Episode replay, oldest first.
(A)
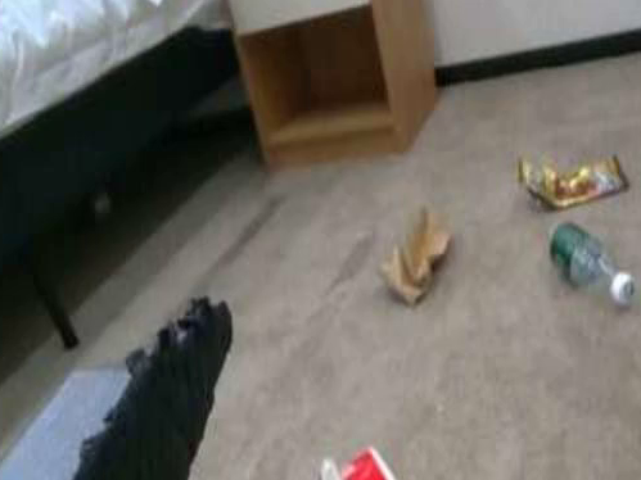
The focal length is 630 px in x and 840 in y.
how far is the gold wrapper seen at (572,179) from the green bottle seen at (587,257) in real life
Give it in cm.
29.2 cm

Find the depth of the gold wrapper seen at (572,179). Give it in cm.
113.0 cm

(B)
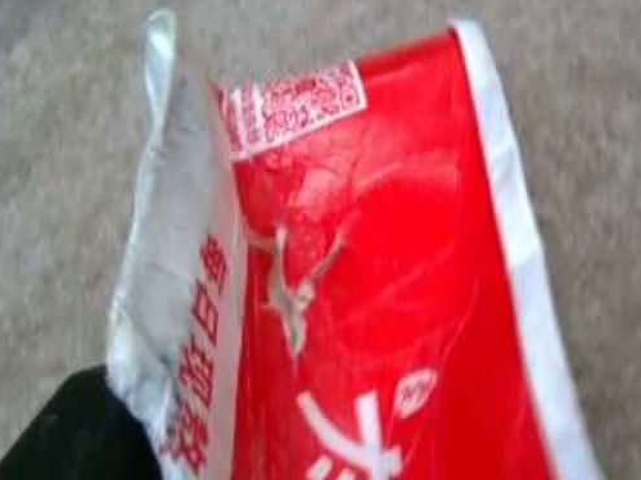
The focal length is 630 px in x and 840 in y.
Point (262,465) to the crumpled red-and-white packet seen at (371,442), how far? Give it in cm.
2.2 cm

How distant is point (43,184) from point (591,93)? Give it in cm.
17.0 cm

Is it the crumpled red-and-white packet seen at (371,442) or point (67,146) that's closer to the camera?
the crumpled red-and-white packet seen at (371,442)

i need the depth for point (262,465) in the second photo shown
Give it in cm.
12.5 cm

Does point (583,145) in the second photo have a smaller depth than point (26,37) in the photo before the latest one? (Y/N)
Y

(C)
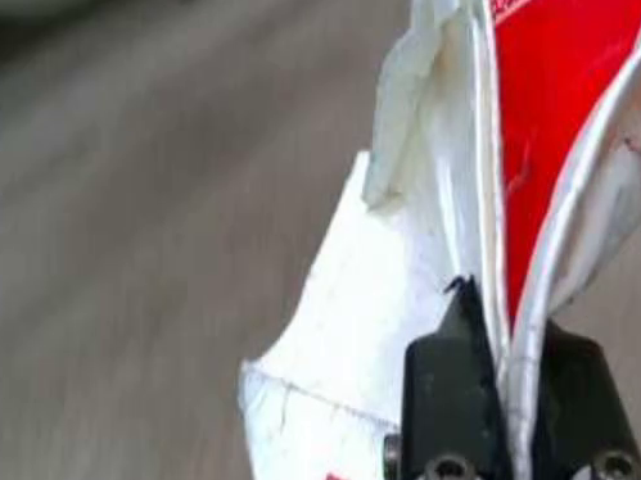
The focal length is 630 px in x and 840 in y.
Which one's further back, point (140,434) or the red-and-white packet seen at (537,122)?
point (140,434)

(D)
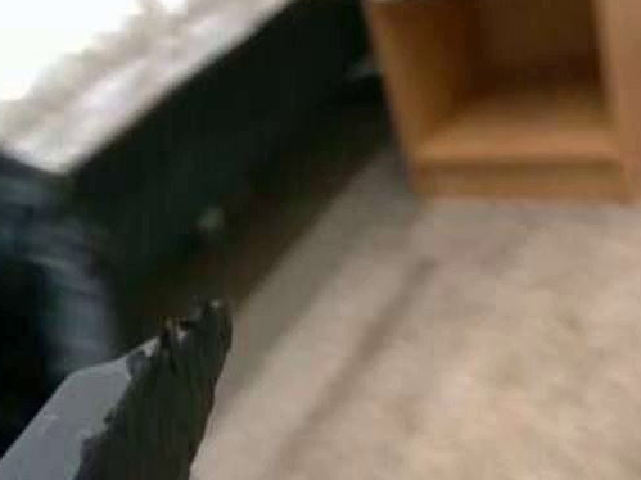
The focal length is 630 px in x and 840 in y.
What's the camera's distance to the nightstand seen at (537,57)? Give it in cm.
118.0 cm

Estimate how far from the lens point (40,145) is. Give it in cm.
74.6 cm

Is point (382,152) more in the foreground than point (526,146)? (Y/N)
N

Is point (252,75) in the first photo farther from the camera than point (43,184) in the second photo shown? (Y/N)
Y

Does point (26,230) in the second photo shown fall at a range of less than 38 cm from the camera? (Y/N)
Y

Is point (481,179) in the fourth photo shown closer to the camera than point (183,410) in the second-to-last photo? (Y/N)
N

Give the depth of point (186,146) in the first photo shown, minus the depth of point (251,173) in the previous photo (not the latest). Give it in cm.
174.0 cm

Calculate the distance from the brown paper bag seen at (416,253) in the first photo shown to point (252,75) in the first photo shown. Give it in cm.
79.0 cm

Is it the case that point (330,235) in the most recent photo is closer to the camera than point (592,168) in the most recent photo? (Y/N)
N

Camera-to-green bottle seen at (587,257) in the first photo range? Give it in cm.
87.1 cm

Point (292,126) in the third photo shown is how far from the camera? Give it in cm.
51.9 cm

